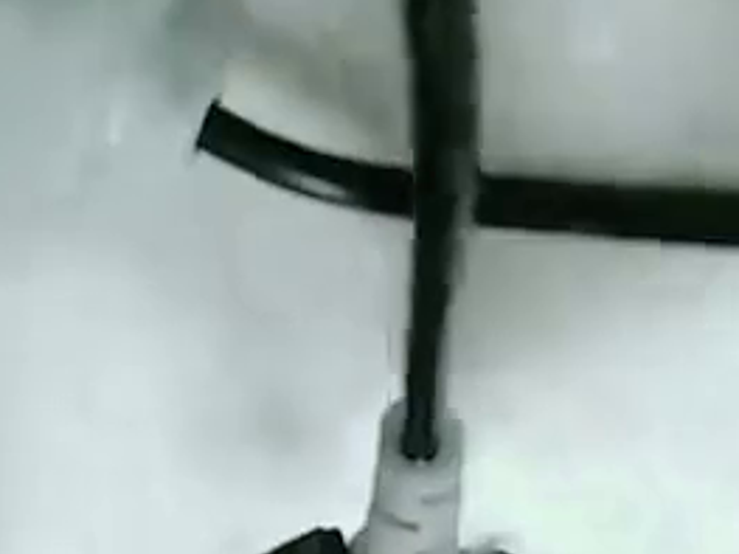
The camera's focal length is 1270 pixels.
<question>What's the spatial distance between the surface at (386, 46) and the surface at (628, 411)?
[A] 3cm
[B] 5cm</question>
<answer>B</answer>
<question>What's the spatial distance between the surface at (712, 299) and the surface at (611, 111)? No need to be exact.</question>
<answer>2cm</answer>
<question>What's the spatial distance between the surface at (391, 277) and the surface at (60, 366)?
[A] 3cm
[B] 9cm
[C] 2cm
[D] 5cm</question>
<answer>D</answer>
